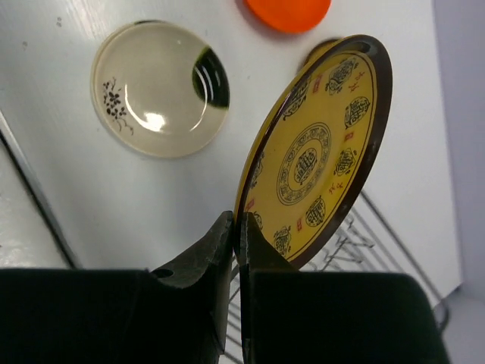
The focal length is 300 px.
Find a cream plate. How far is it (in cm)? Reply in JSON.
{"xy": [161, 87], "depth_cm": 35.3}
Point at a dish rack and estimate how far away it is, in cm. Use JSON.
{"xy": [359, 246], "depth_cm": 54.8}
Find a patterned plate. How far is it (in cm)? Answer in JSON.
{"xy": [314, 152], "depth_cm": 19.0}
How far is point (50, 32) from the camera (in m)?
0.304
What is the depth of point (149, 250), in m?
0.377
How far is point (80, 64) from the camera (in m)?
0.319
